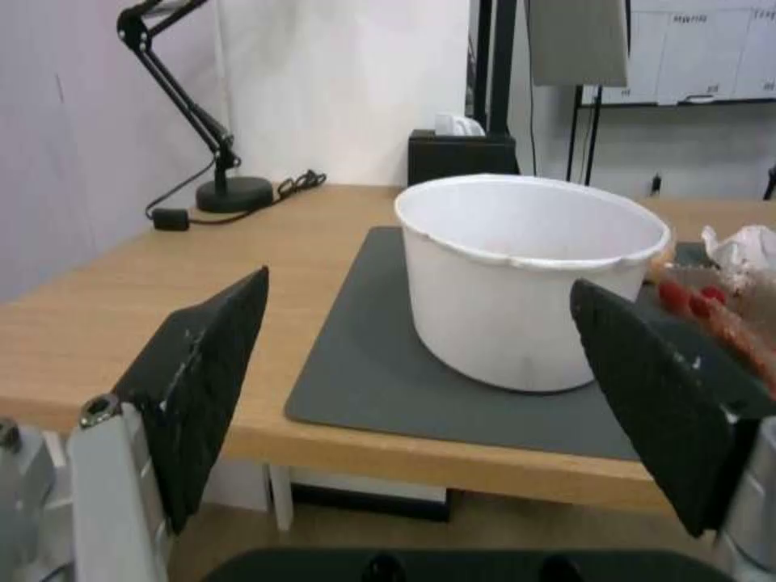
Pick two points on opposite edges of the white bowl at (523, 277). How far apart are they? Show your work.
Physical span ≈ 21.4 cm
Opposite edges: (508, 387), (537, 178)
Span in the image = √((537 - 508)² + (387 - 178)²) = 211 px
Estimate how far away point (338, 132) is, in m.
0.885
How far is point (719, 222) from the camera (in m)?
0.659
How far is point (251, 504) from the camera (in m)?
1.204
